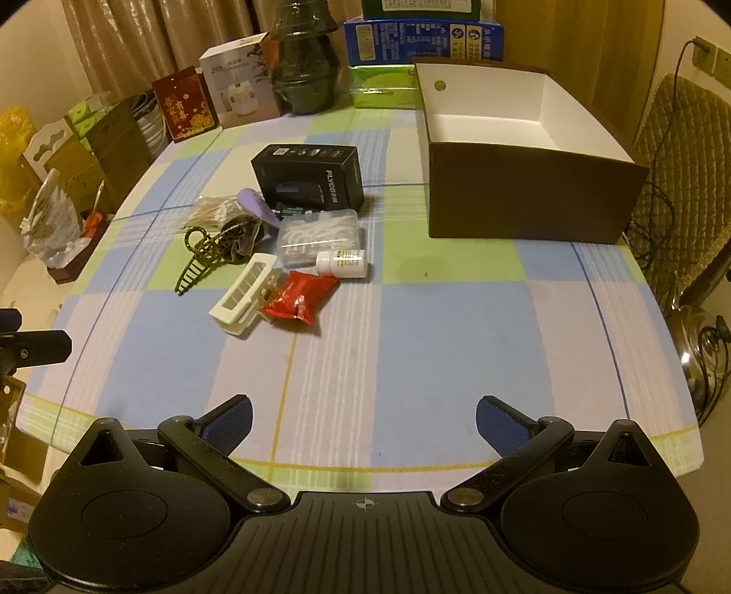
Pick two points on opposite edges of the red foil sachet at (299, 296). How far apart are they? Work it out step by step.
True span ≈ 4.0 cm
Edge pixels: (282, 285), (318, 308)
Apparent span = √((318 − 282)² + (308 − 285)²) = 43 px
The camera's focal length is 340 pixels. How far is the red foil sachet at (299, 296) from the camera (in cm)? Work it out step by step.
Distance = focal length × true span ÷ apparent span = 340 × 4.0 ÷ 43 = 31.6 cm
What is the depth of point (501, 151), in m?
0.263
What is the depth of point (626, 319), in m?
0.275
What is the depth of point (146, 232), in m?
0.440
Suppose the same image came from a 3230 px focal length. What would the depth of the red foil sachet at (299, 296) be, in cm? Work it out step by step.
Distance = focal length × true span ÷ apparent span = 3230 × 4.0 ÷ 43 = 300.5 cm
